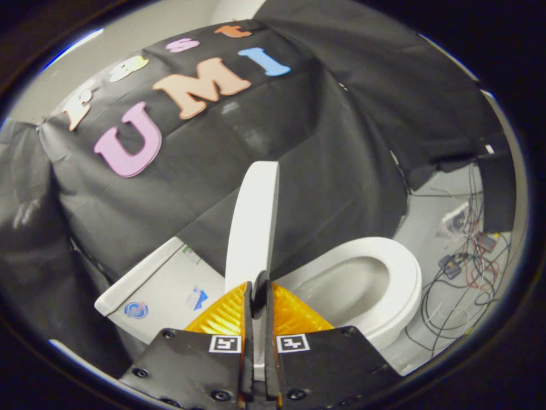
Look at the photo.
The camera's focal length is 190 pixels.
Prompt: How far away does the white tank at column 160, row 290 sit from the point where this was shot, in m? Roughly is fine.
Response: 0.25 m

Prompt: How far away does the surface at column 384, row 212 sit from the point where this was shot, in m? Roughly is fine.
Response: 0.81 m

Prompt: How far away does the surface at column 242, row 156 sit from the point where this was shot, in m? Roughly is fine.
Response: 0.65 m

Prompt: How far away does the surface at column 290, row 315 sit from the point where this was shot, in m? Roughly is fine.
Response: 0.09 m

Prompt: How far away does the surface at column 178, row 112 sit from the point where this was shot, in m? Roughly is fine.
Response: 0.55 m

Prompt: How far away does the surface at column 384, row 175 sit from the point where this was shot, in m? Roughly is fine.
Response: 0.81 m

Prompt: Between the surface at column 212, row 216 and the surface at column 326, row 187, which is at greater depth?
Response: the surface at column 326, row 187

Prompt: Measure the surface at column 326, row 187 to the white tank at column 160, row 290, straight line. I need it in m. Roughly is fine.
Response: 0.68 m

